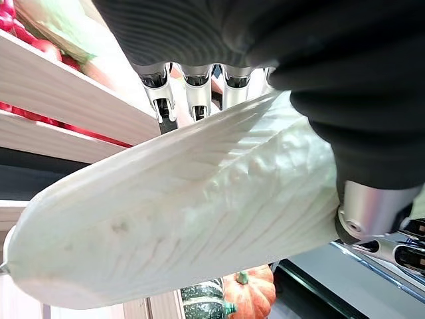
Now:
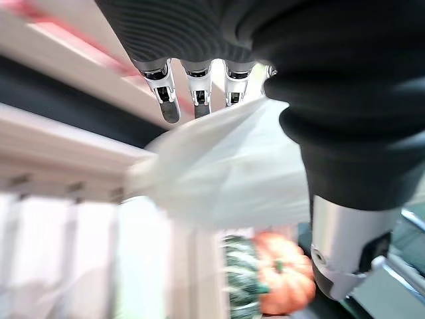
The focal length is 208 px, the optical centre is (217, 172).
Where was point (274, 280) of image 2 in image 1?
[239, 293]
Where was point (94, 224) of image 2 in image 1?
[15, 302]
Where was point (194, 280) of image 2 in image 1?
out of view
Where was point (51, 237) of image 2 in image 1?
out of view
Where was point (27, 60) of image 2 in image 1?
out of view
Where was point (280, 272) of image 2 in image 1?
[243, 283]
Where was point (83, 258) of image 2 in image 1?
out of view
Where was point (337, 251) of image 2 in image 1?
on the gripper
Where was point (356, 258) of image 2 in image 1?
on the gripper
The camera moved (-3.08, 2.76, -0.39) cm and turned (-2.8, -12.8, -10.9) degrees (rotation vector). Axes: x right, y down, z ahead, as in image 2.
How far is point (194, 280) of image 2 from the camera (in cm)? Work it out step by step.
In image 1: out of view, so can't triangulate
Depth: about 46.1 cm
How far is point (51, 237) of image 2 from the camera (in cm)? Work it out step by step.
In image 1: out of view, so can't triangulate
Depth: about 32.1 cm
